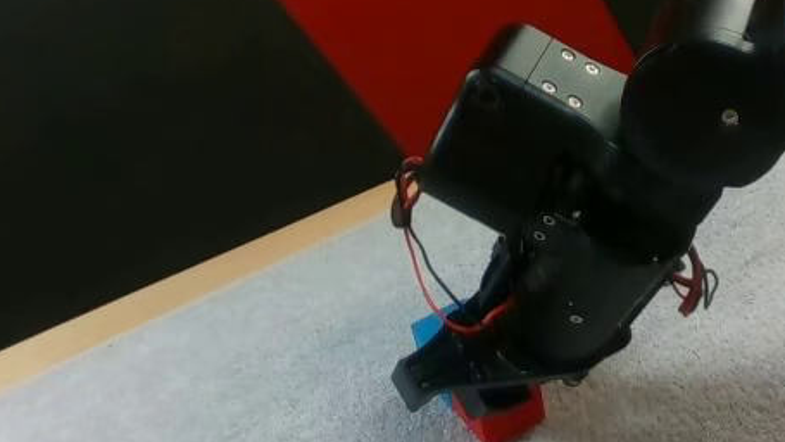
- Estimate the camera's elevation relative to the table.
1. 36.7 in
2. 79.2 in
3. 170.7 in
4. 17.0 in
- 4
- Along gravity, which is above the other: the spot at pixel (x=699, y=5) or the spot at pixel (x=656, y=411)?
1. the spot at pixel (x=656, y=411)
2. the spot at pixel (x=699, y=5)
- 2
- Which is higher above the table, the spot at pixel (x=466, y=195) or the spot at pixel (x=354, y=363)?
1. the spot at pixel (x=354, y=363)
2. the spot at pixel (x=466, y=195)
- 2
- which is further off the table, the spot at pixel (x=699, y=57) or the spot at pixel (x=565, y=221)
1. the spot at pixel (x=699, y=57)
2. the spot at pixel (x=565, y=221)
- 1
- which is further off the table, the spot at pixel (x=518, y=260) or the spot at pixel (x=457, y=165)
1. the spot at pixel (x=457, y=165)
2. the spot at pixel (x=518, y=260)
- 1
